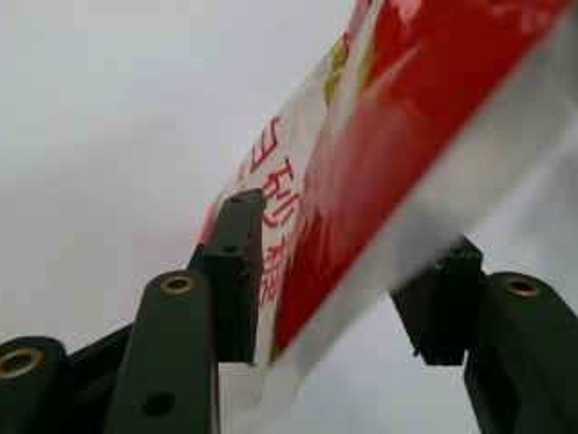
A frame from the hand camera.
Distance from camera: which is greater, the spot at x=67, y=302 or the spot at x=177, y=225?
spot at x=177, y=225
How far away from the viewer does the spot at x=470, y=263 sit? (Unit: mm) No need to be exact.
78
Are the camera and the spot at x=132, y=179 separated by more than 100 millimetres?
Yes
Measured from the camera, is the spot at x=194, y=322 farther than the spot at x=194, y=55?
No
